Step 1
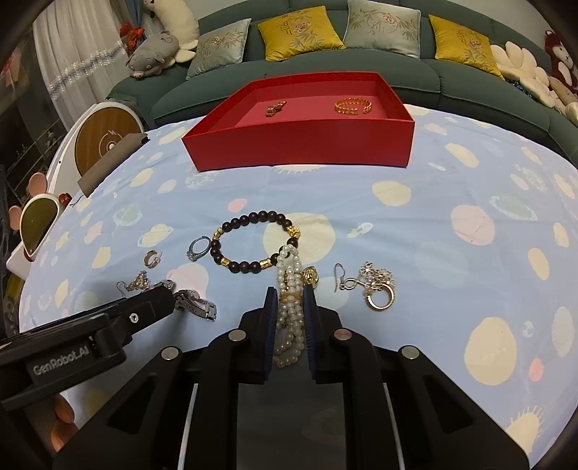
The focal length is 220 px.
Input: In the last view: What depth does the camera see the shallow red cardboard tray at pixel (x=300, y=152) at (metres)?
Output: 0.201
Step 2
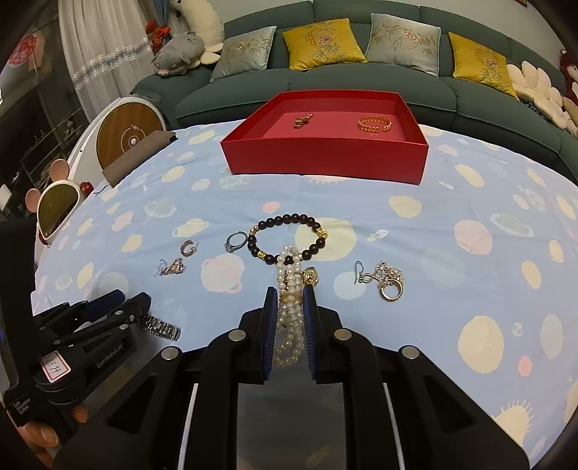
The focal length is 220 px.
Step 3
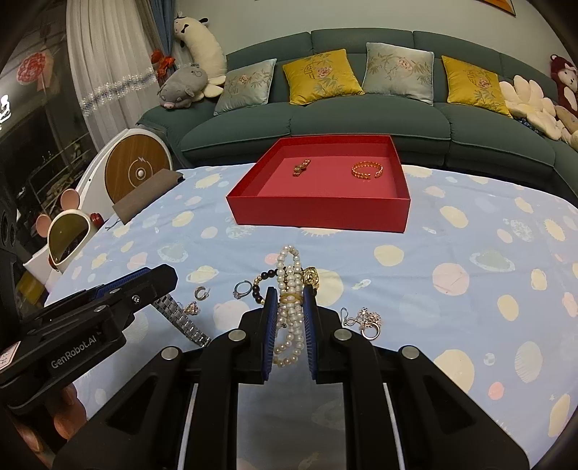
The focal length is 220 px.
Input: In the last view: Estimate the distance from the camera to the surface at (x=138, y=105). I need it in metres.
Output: 1.115
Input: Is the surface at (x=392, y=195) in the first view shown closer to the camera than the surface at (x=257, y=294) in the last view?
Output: Yes
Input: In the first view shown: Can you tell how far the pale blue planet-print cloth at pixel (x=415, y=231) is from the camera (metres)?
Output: 0.144
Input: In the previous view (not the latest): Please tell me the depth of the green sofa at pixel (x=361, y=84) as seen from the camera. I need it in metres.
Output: 0.682
